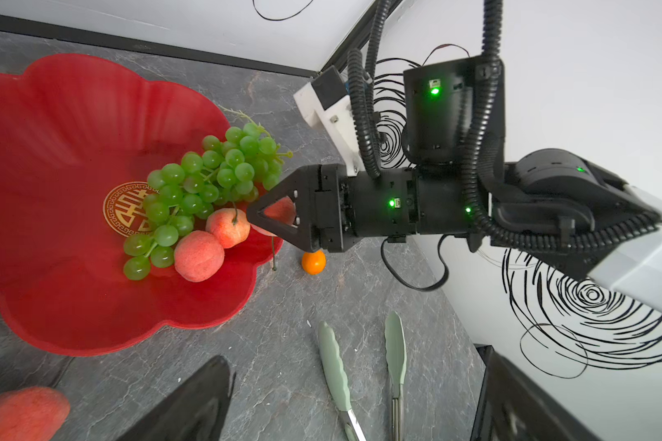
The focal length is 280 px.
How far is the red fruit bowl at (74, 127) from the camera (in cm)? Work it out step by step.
True size ≈ 24.6 cm
Edges: (119, 65), (119, 349)
Size in the image = 349 - 65 = 284 px
Distance = focal length · true size / size in the image = 280 · 24.6 / 284 = 24.3 cm
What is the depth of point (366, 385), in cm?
37.1
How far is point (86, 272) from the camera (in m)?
0.225
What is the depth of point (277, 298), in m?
0.336
